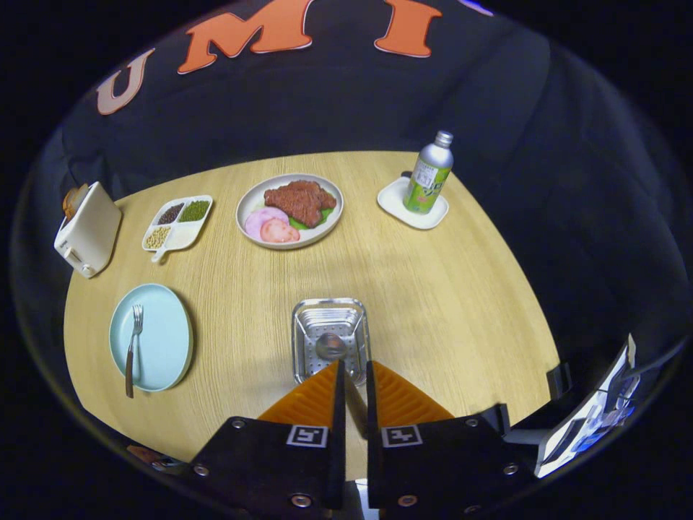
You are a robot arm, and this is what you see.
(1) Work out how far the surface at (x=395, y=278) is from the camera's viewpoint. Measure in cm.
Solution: 36.5 centimeters
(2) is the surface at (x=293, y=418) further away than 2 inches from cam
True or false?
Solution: True
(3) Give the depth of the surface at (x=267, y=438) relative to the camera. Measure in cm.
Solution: 5.4 centimeters
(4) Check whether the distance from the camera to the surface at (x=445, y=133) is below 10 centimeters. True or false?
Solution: False
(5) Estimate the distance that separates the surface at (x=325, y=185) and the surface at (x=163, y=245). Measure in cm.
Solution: 36.7 centimeters
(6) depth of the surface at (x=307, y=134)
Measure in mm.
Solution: 592 millimeters
